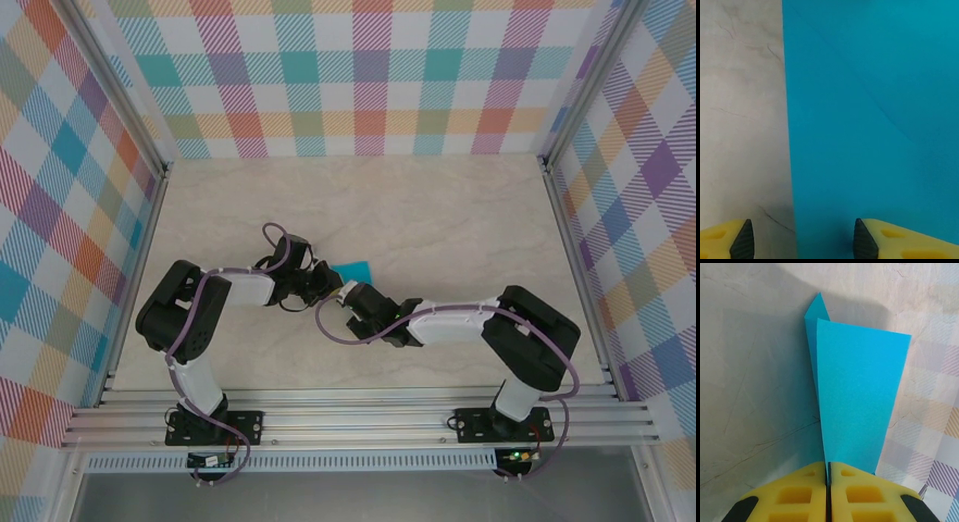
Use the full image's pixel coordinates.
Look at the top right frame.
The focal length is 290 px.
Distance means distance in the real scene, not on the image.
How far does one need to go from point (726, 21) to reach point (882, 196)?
8.9 centimetres

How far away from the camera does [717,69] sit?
0.346 feet

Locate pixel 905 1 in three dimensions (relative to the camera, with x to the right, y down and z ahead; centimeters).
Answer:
(2.8, -4.7, 10.9)

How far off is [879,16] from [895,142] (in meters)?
0.05

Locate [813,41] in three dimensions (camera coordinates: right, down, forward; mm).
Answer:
(-5, -29, 95)

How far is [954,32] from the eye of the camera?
116 millimetres

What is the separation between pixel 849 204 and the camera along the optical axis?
105mm

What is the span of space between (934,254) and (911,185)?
0.137ft

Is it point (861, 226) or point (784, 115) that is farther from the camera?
point (784, 115)

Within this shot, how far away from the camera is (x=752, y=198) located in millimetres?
103

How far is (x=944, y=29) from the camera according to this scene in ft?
0.38

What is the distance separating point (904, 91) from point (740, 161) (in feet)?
0.22

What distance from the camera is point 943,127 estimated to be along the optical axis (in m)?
0.12

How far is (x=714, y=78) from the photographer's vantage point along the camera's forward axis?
10.5 cm

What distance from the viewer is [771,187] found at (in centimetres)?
10.5

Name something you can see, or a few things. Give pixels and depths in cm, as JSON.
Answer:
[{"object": "paper", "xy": [898, 116], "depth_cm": 11.1}]

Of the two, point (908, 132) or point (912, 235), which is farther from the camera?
point (908, 132)
